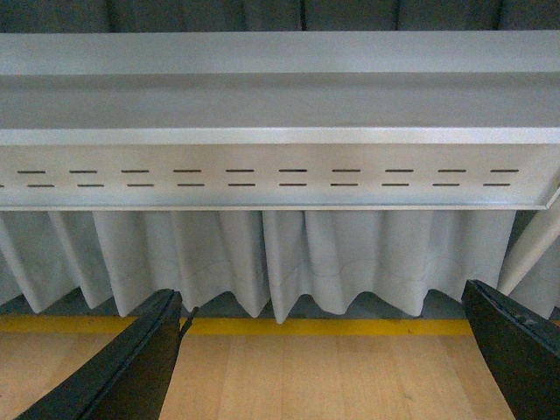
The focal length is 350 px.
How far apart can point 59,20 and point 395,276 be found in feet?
2.510

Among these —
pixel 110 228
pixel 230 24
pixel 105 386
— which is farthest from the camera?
pixel 110 228

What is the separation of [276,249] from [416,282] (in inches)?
11.84

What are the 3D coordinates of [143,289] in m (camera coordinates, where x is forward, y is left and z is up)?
(0.776, 0.306, -0.168)

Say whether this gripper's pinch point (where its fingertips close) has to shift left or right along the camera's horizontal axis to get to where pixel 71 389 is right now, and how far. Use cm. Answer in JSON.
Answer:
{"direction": "left", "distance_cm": 4.7}

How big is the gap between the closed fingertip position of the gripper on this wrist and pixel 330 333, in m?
0.776

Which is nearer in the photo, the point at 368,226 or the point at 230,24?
the point at 230,24

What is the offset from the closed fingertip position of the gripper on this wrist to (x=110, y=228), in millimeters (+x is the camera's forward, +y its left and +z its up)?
(596, 349, -7)

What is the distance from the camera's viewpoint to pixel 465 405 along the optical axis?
671 millimetres

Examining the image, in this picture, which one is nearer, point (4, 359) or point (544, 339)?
point (544, 339)

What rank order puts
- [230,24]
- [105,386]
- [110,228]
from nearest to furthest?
[105,386], [230,24], [110,228]

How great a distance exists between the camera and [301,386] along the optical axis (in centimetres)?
70.6

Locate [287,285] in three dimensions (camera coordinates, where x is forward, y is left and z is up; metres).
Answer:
(0.721, -0.014, -0.148)

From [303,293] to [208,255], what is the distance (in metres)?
0.226

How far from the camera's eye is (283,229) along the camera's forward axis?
68.1 centimetres

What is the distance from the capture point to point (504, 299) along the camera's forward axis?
8.6 centimetres

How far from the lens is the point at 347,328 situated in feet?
2.734

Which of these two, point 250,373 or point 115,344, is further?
point 250,373

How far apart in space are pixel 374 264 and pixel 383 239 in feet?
0.209

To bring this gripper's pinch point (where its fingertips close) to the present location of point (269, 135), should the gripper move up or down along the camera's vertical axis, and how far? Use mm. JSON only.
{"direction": "up", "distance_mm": 119}

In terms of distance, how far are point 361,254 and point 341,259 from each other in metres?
0.046

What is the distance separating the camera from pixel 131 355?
0.073 metres

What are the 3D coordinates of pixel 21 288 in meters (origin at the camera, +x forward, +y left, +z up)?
(0.731, 0.550, -0.157)

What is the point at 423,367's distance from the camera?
74.6 cm

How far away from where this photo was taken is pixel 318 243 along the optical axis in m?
0.719

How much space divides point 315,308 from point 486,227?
16.38 inches

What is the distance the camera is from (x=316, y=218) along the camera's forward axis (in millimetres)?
698
